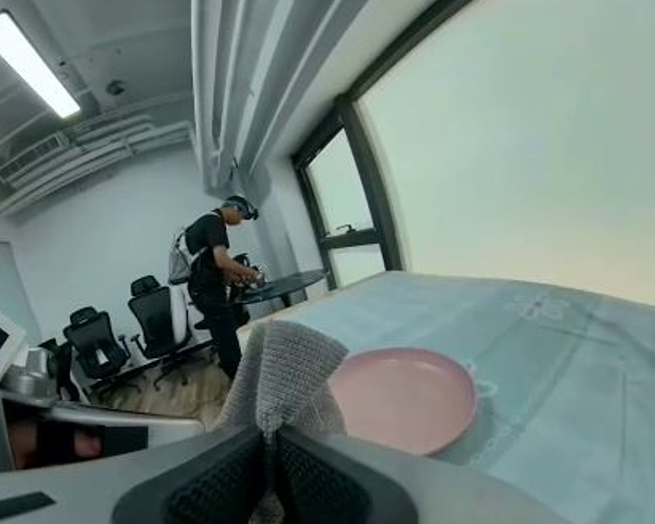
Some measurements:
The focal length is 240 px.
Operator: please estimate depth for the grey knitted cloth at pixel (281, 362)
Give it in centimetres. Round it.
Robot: 10 centimetres
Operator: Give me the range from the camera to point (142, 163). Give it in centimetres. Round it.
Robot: 250 centimetres
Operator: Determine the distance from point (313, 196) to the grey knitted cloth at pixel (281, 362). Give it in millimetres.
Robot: 2308 millimetres
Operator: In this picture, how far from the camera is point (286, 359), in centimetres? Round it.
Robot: 11 centimetres
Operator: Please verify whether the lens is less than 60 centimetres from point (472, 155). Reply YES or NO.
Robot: NO
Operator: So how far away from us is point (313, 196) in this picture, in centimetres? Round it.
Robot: 231 centimetres
